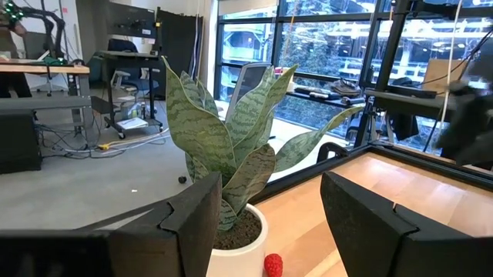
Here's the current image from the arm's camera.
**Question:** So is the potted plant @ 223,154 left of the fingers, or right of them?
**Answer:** Left.

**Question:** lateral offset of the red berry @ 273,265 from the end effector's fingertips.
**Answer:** Right 0.7 in.

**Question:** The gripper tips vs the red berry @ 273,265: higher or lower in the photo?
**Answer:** Higher.

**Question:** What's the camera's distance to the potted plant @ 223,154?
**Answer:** 8.1 in.

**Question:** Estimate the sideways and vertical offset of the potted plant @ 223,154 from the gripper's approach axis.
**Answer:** Left 1.2 in and down 1.0 in.

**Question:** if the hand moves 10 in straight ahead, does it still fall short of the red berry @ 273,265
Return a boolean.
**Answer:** False

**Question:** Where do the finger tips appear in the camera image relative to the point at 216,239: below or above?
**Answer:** Above.

